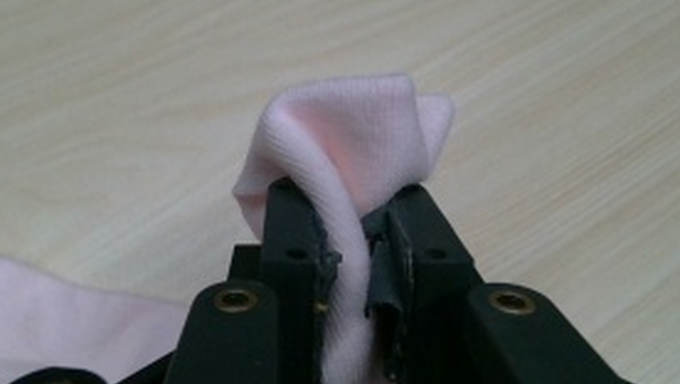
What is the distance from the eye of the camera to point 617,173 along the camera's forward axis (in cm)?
21.4

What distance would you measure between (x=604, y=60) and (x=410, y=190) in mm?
179

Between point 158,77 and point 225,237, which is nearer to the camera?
point 225,237

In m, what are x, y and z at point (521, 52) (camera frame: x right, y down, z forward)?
(0.079, -0.061, 0.241)

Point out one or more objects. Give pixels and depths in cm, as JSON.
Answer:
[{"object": "pink sock", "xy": [356, 144], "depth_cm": 10.5}, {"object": "tabletop", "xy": [82, 45], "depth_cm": 21.8}]

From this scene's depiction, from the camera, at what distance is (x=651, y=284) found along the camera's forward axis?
7.55 inches

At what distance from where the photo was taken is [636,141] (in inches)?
8.77

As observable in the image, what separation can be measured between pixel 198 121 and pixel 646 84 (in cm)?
19.0

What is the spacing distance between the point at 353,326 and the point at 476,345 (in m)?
0.03

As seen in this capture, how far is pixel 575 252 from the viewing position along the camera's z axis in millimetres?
195

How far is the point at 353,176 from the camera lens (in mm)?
106

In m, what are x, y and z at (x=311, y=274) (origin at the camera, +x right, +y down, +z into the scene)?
(-0.004, 0.012, 0.078)

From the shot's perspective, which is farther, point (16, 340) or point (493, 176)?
point (493, 176)

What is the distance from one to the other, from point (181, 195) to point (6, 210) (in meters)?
0.06

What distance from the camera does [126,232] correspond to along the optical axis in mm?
180

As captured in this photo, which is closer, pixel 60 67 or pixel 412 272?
pixel 412 272

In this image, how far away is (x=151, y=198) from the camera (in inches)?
7.36

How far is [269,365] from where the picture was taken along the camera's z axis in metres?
0.06
